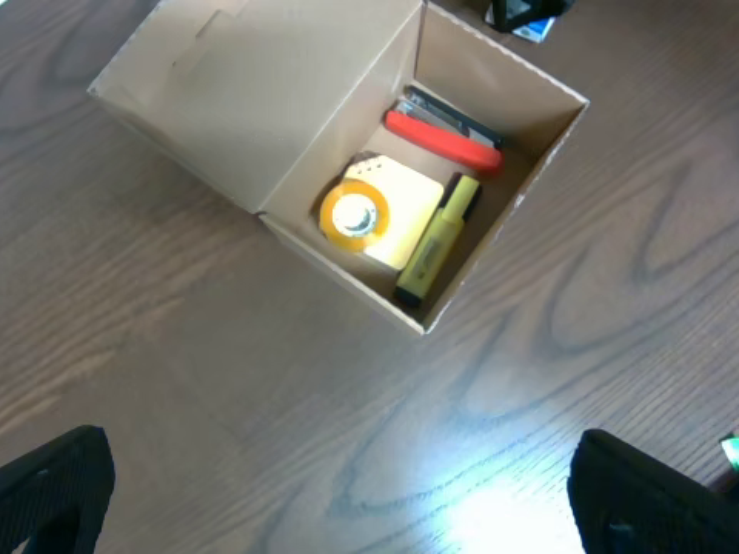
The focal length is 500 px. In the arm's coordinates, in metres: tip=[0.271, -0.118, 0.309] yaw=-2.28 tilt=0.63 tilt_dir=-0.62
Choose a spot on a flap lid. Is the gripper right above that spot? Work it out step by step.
Flap lid: at (234, 71)
Going straight down, the gripper lands at: (360, 385)
Error right in the image ~ -0.088 m
Error up in the image ~ 0.222 m
Image right, in the arm's axes = (cos(yaw), sin(yaw)) = (cos(-2.28), sin(-2.28)) = (-0.651, -0.759)
Image up, in the arm's axes = (-sin(yaw), cos(yaw)) = (0.759, -0.651)
Move = error right * image right + error up * image up = -0.088 * (-0.651, -0.759) + 0.222 * (0.759, -0.651) = (0.226, -0.078) m
Target = tip + move = (0.271, -0.118) + (0.226, -0.078) = (0.497, -0.196) m
Distance to move = sqrt(0.226**2 + (-0.078)**2) = 0.239 m
Lined up (within 0.02 m)? 0.239 >= 0.02, so no
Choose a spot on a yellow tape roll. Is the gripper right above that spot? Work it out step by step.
Yellow tape roll: at (354, 214)
Going straight down, the gripper lands at: (360, 385)
Error right in the image ~ -0.004 m
Error up in the image ~ 0.135 m
Image right, in the arm's axes = (cos(yaw), sin(yaw)) = (cos(-2.28), sin(-2.28)) = (-0.651, -0.759)
Image up, in the arm's axes = (-sin(yaw), cos(yaw)) = (0.759, -0.651)
Move = error right * image right + error up * image up = -0.004 * (-0.651, -0.759) + 0.135 * (0.759, -0.651) = (0.105, -0.085) m
Target = tip + move = (0.271, -0.118) + (0.105, -0.085) = (0.376, -0.203) m
Distance to move = sqrt(0.105**2 + (-0.085)**2) = 0.135 m
Lined up (within 0.02 m)? 0.135 >= 0.02, so no
